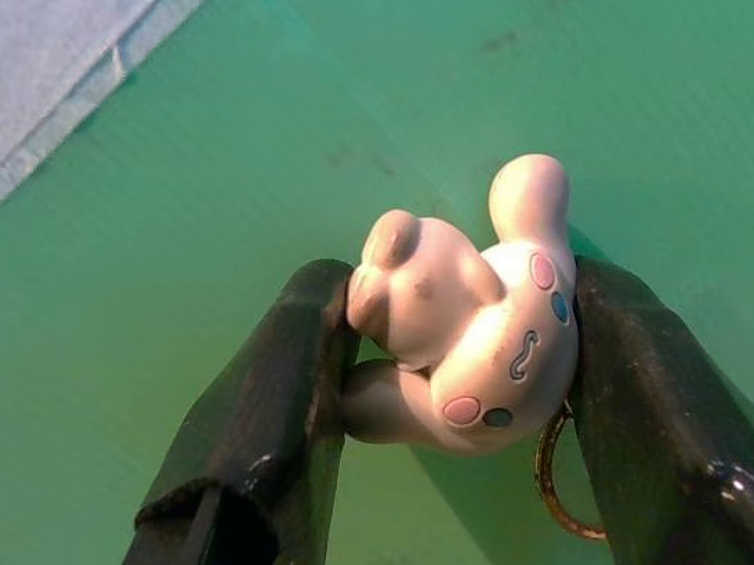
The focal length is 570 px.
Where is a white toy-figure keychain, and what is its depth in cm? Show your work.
Pixel: (478, 329)
Edge pixels: (348, 304), (572, 304)
Span in pixels = 572 - 348 = 224 px
Physical span ≈ 3.3 cm
Distance from the camera = focal length × physical span / span in pixels = 570 × 3.3 / 224 = 8.4 cm
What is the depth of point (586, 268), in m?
0.091
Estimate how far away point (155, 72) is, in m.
0.104
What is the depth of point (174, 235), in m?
0.113
